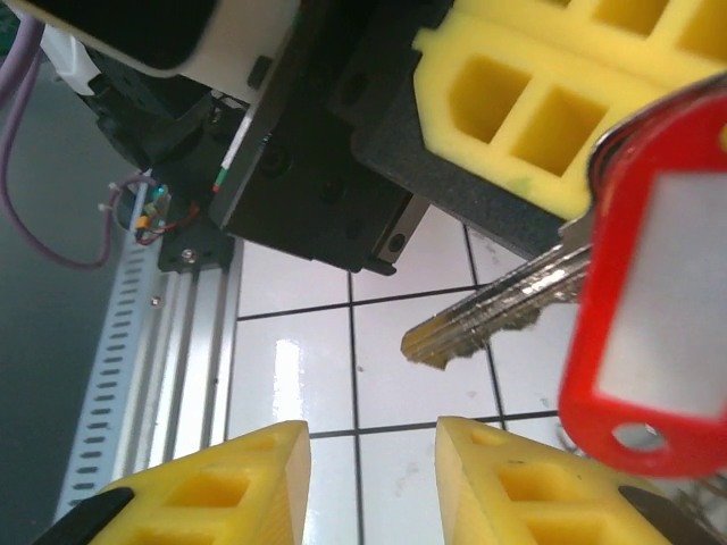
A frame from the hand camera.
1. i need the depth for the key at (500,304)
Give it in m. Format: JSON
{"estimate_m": 0.064}
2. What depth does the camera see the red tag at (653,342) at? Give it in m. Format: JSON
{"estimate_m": 0.052}
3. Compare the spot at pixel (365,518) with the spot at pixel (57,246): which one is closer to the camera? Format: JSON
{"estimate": "spot at pixel (365,518)"}
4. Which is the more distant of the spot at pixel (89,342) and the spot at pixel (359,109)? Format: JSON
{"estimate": "spot at pixel (89,342)"}
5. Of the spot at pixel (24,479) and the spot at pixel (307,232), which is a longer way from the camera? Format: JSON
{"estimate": "spot at pixel (24,479)"}
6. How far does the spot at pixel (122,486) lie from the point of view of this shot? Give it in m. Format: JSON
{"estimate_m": 0.065}
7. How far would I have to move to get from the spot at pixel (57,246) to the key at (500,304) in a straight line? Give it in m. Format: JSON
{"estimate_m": 0.528}
